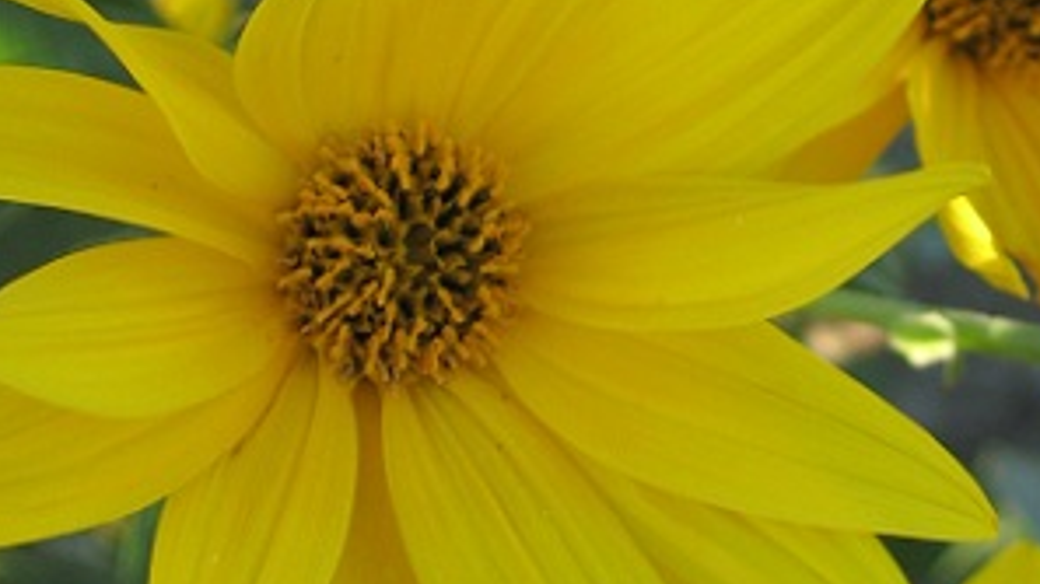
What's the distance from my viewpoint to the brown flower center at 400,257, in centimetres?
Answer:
32.6 centimetres
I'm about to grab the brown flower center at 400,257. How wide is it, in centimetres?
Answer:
1.6 centimetres
